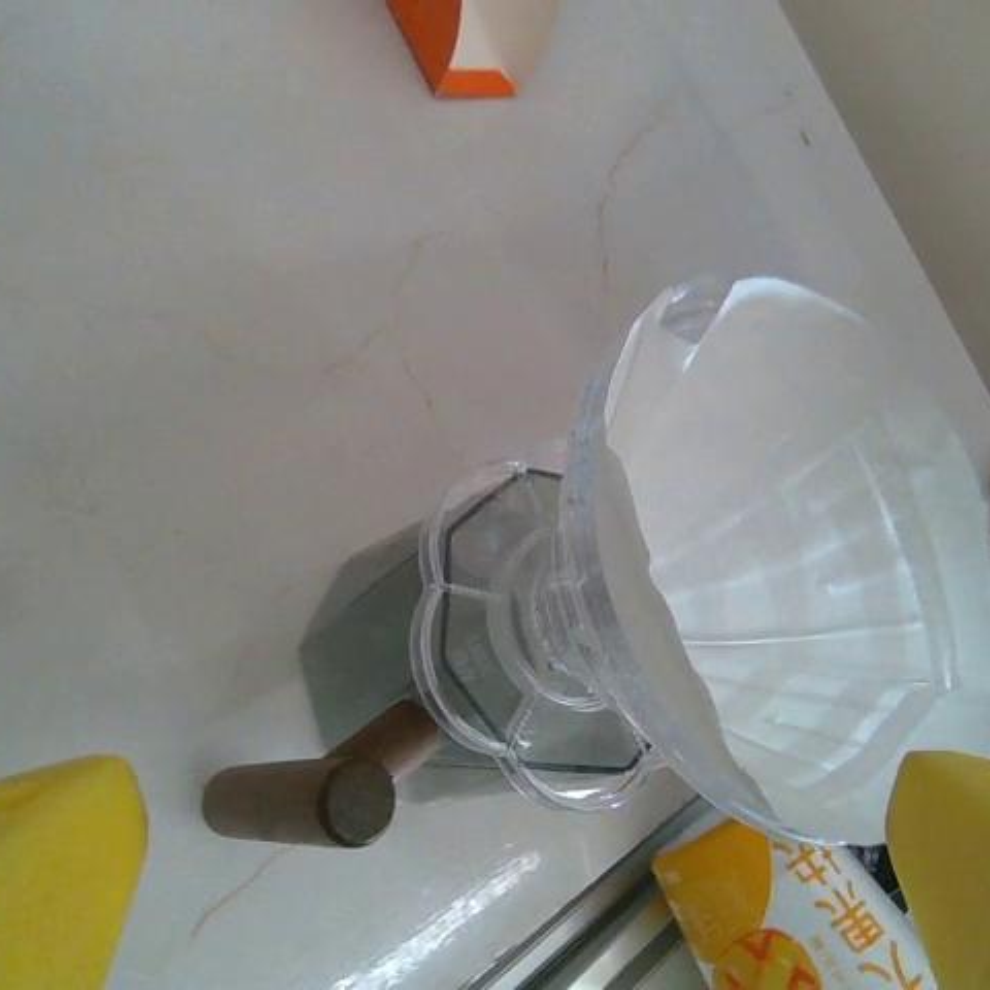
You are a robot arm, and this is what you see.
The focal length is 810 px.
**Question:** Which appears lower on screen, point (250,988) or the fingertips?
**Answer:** Point (250,988).

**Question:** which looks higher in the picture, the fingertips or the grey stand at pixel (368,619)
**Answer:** The grey stand at pixel (368,619).

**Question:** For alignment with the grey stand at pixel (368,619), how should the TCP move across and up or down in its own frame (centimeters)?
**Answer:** 4.0 cm to the left, 6.0 cm down.

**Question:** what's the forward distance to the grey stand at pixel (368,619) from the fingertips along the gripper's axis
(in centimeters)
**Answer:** Approx. 12.2 cm.

